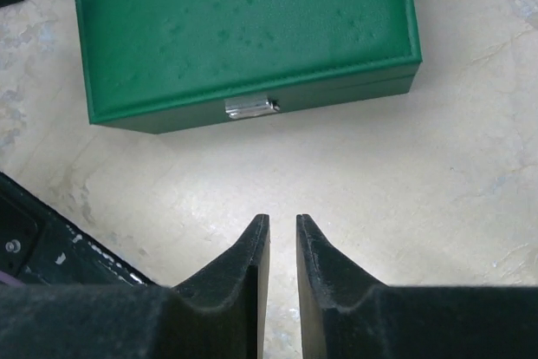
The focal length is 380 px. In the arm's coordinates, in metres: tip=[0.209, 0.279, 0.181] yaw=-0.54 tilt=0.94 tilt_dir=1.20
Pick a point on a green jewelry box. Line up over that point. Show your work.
Green jewelry box: at (216, 46)
Going straight down, the gripper lands at: (331, 206)
Error right in the image ≈ -0.062 m
Error up in the image ≈ 0.106 m
Image right, in the arm's axes = (cos(yaw), sin(yaw)) = (cos(-0.54), sin(-0.54)) = (0.858, -0.514)
Image up, in the arm's axes = (-sin(yaw), cos(yaw)) = (0.514, 0.858)
Move = error right · image right + error up · image up = -0.062 · (0.858, -0.514) + 0.106 · (0.514, 0.858) = (0.001, 0.123) m
Target = tip + move = (0.209, 0.279) + (0.001, 0.123) = (0.210, 0.402) m
Distance to move = √(0.001² + 0.123²) = 0.123 m
Already lined up (within 0.02 m)? 0.123 ≥ 0.02, so no
